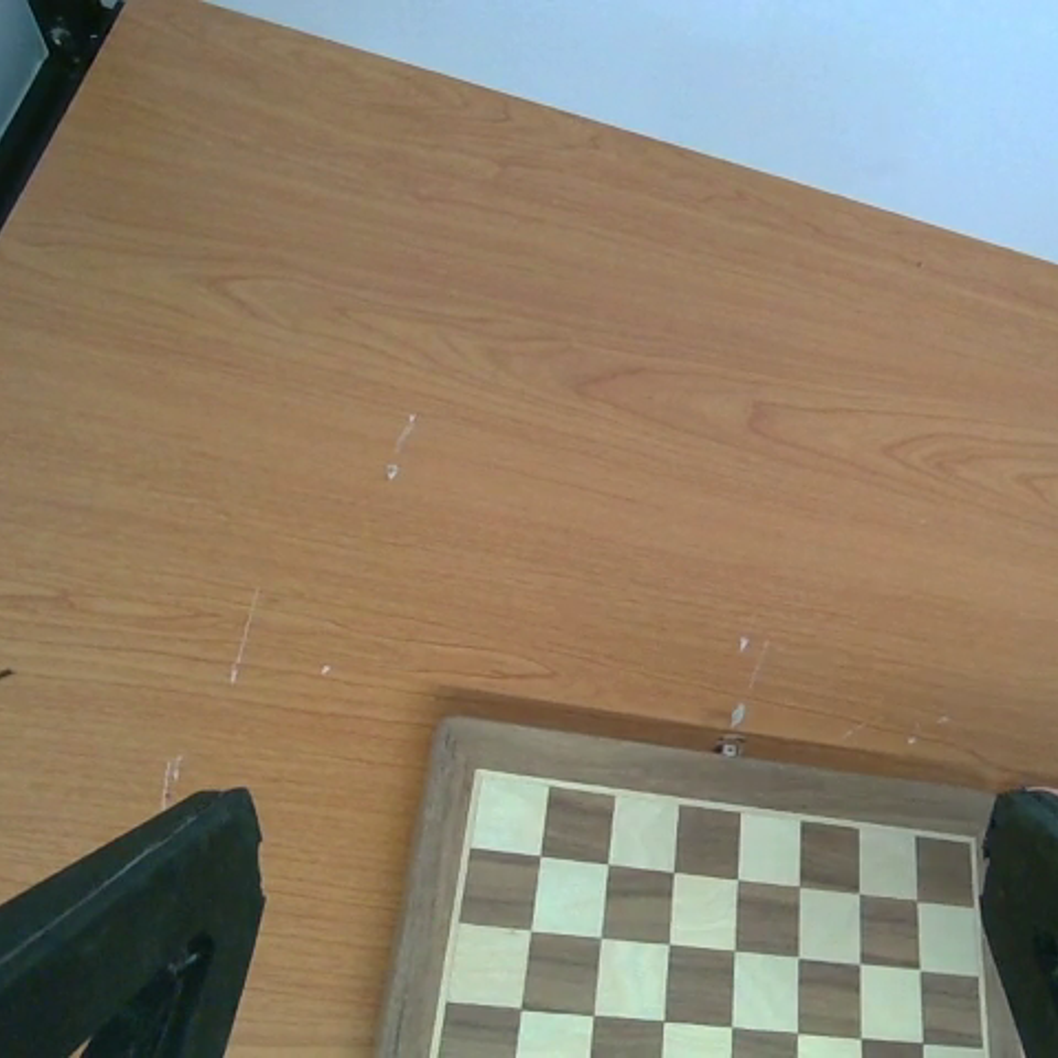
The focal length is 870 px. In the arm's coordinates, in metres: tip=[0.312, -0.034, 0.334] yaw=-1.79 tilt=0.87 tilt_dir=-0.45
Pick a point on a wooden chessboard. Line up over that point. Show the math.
Wooden chessboard: at (629, 902)
Where the gripper would land: (438, 889)
Gap right in the image ≈ 0.083 m
Gap up in the image ≈ -0.005 m
Image right, in the arm's axes = (cos(yaw), sin(yaw)) = (cos(-1.79), sin(-1.79)) = (-0.217, -0.976)
Image up, in the arm's axes = (-sin(yaw), cos(yaw)) = (0.976, -0.217)
Move = gap right × image right + gap up × image up = 0.083 × (-0.217, -0.976) + (-0.005) × (0.976, -0.217) = (-0.023, -0.080) m
Goal = tip + move = (0.312, -0.034) + (-0.023, -0.080) = (0.289, -0.114) m
Length of the move = √((-0.023)² + (-0.080)²) = 0.083 m
Lined up before moving (within 0.02 m)? 0.083 ≥ 0.02, so no
